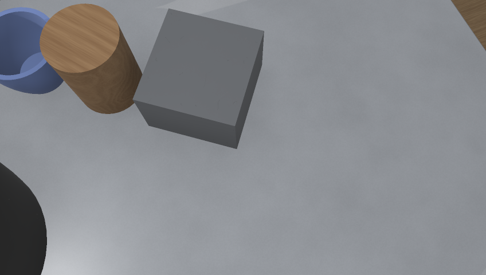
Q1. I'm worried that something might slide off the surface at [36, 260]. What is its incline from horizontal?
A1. ~83°

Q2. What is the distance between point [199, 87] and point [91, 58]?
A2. ~5.8 cm

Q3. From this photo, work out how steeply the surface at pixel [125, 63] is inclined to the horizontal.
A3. ~90°

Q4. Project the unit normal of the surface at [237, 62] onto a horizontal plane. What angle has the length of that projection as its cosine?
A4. ~90°

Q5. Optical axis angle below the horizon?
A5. ~71°

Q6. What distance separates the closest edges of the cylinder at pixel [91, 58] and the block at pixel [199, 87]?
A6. ~1.2 cm

